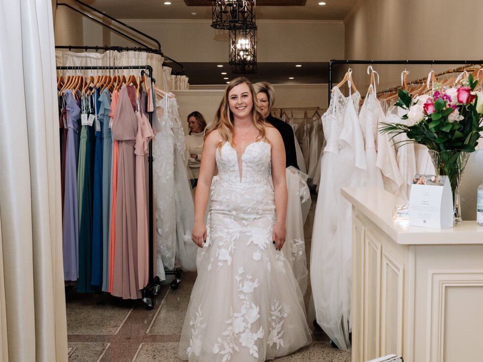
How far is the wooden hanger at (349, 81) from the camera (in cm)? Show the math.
Edge pixels: (351, 68), (336, 87)
True size ~ 13.8 cm
Size in the image = sqrt((351 - 336)**2 + (87 - 68)**2) = 24 px
Focal length ~ 660 px
Distance from the camera = focal length * true size / size in the image = 660 * 13.8 / 24 = 379.5 cm
